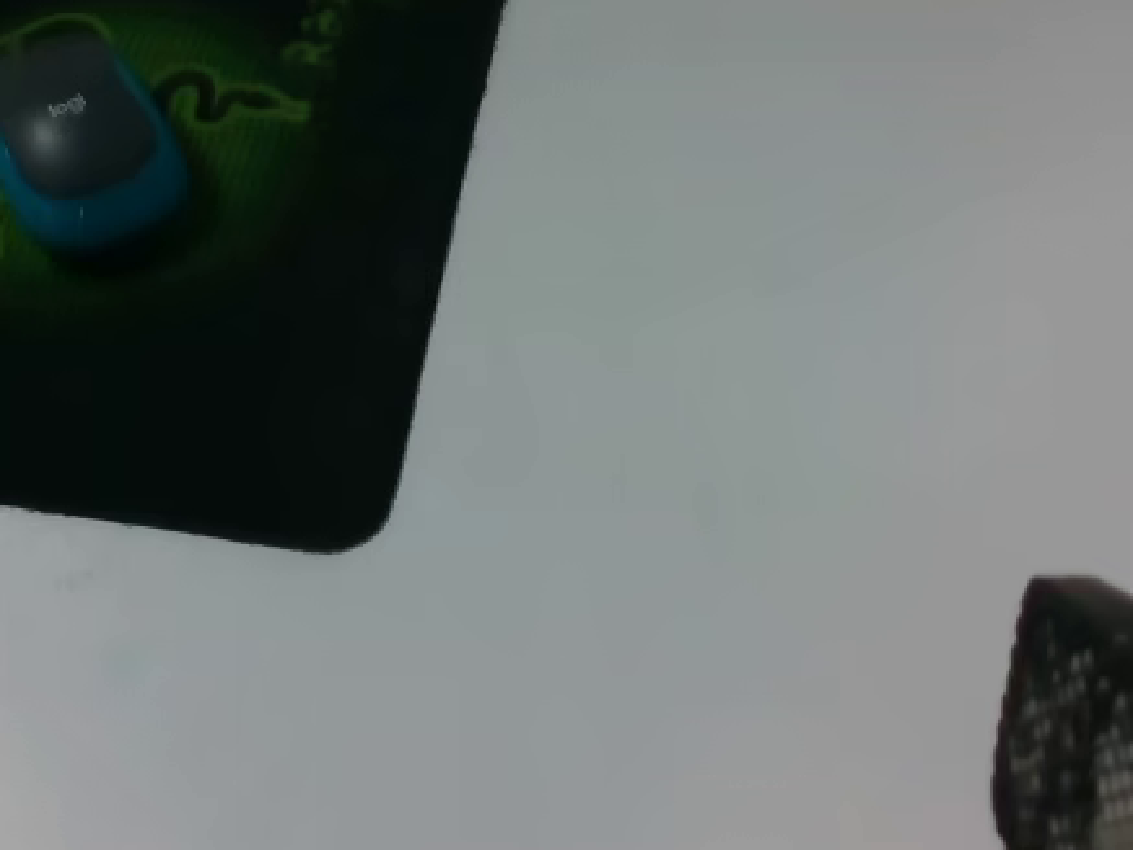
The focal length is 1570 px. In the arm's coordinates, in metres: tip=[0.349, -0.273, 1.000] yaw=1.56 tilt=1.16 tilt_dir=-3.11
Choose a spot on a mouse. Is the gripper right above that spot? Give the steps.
Mouse: pixel (71, 149)
Spot straight below the gripper: below the picture
Offset right in the picture ≈ -0.089 m
Offset up in the picture ≈ 0.294 m
Picture right, in the arm's axes = (cos(yaw), sin(yaw)) = (cos(1.56), sin(1.56)) = (0.011, 1.000)
Picture up, in the arm's axes = (-sin(yaw), cos(yaw)) = (-1.000, 0.011)
Move = offset right · picture right + offset up · picture up = -0.089 · (0.011, 1.000) + 0.294 · (-1.000, 0.011) = (-0.295, -0.086) m
New position = tip + move = (0.349, -0.273) + (-0.295, -0.086) = (0.054, -0.359) m
Length of the move = √((-0.295)² + (-0.086)²) = 0.307 m
Lined up (within 0.02 m)? 0.307 ≥ 0.02, so no
